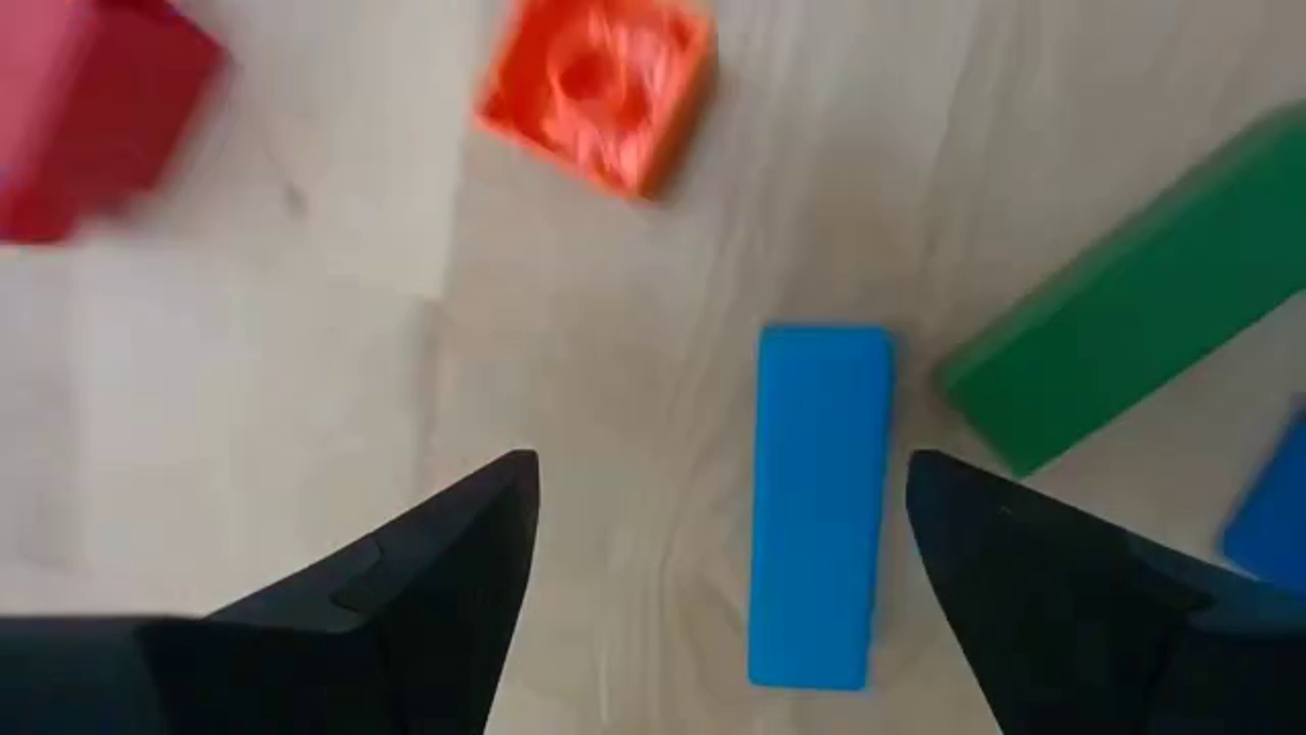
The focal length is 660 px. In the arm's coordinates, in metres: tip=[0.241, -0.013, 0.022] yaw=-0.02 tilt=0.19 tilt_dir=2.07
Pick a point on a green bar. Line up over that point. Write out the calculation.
Green bar: pixel (1123, 307)
Spot straight below the gripper: (721, 433)
Offset right in the image ≈ 0.070 m
Offset up in the image ≈ 0.029 m
Image right, in the arm's axes = (cos(yaw), sin(yaw)) = (cos(-0.02), sin(-0.02)) = (1.000, -0.020)
Image up, in the arm's axes = (-sin(yaw), cos(yaw)) = (0.020, 1.000)
Move = offset right · image right + offset up · image up = 0.070 · (1.000, -0.020) + 0.029 · (0.020, 1.000) = (0.071, 0.028) m
New position = tip + move = (0.241, -0.013) + (0.071, 0.028) = (0.312, 0.015) m
Distance to move = √(0.071² + 0.028²) = 0.076 m
Already lined up (within 0.02 m)? 0.076 ≥ 0.02, so no
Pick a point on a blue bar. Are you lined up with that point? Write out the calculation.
Blue bar: pixel (821, 501)
Spot straight below the gripper: (721, 433)
Offset right in the image ≈ 0.019 m
Offset up in the image ≈ -0.008 m
Image right, in the arm's axes = (cos(yaw), sin(yaw)) = (cos(-0.02), sin(-0.02)) = (1.000, -0.020)
Image up, in the arm's axes = (-sin(yaw), cos(yaw)) = (0.020, 1.000)
Move = offset right · image right + offset up · image up = 0.019 · (1.000, -0.020) + (-0.008) · (0.020, 1.000) = (0.019, -0.008) m
New position = tip + move = (0.241, -0.013) + (0.019, -0.008) = (0.260, -0.021) m
Distance to move = √(0.019² + (-0.008)²) = 0.021 m
Lined up (within 0.02 m)? 0.021 ≥ 0.02, so no
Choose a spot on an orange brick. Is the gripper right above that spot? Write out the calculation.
Orange brick: pixel (594, 82)
Spot straight below the gripper: (721, 433)
Offset right in the image ≈ -0.022 m
Offset up in the image ≈ 0.067 m
Image right, in the arm's axes = (cos(yaw), sin(yaw)) = (cos(-0.02), sin(-0.02)) = (1.000, -0.020)
Image up, in the arm's axes = (-sin(yaw), cos(yaw)) = (0.020, 1.000)
Move = offset right · image right + offset up · image up = -0.022 · (1.000, -0.020) + 0.067 · (0.020, 1.000) = (-0.021, 0.067) m
New position = tip + move = (0.241, -0.013) + (-0.021, 0.067) = (0.220, 0.054) m
Distance to move = √((-0.021)² + 0.067²) = 0.070 m
Lined up (within 0.02 m)? 0.070 ≥ 0.02, so no
